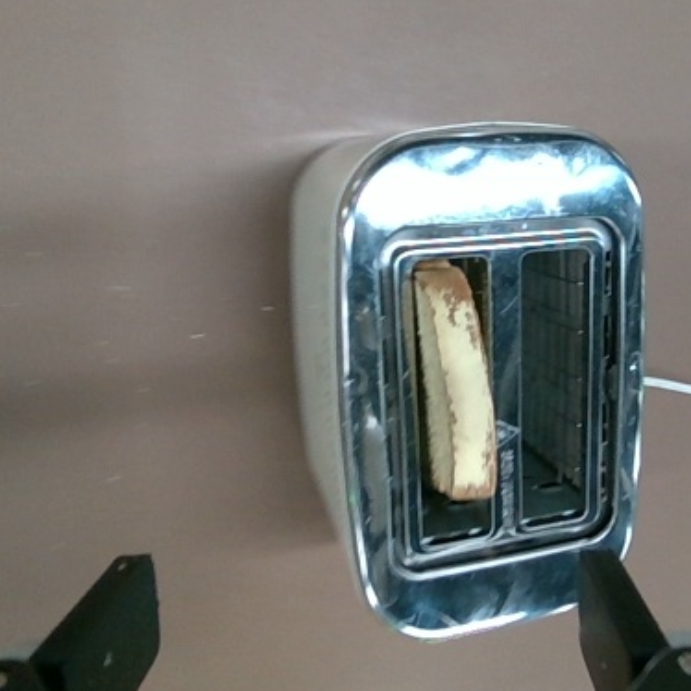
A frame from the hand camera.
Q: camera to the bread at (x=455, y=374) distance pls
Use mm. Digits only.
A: 300
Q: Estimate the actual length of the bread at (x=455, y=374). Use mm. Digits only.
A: 104
